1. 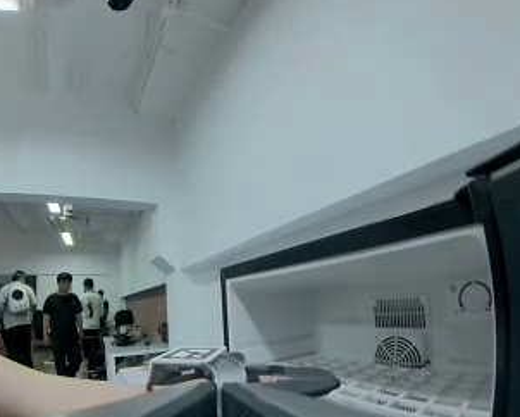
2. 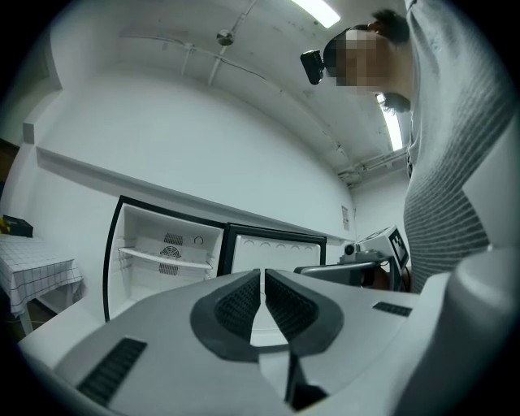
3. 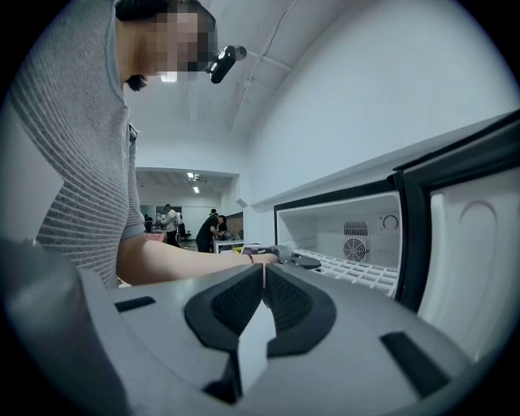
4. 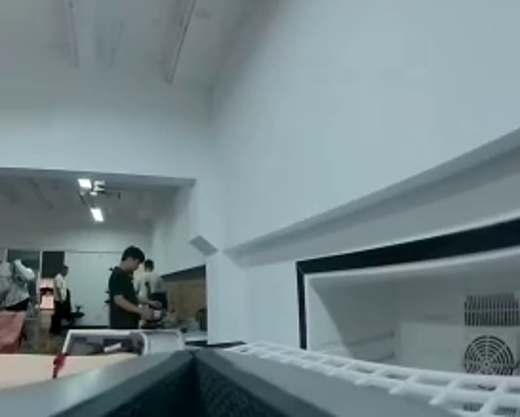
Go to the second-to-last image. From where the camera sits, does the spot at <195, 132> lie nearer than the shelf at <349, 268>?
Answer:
No
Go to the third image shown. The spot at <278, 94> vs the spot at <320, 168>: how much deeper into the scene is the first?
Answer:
Approx. 0.48 metres
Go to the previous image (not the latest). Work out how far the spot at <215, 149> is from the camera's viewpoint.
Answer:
Approx. 2.04 metres
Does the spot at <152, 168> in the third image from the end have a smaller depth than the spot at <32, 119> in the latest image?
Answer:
Yes
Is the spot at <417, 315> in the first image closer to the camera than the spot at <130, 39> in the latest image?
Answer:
Yes
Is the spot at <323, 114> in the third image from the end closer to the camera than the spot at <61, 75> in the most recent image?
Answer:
Yes
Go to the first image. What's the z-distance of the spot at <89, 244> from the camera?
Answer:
Approx. 3.74 metres
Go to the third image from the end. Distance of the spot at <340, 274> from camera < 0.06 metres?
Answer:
No
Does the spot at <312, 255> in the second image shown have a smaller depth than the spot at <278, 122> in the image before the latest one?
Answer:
Yes
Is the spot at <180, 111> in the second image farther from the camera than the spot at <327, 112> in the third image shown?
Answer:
Yes
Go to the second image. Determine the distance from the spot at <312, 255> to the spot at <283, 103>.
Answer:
Approx. 1.99 metres
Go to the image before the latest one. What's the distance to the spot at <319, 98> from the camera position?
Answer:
Approx. 0.80 metres
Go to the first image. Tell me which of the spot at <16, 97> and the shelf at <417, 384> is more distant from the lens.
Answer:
The spot at <16, 97>
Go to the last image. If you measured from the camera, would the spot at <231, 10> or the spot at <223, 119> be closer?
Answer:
The spot at <231, 10>
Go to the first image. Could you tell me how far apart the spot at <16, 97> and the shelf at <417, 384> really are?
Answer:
Approx. 2.93 metres
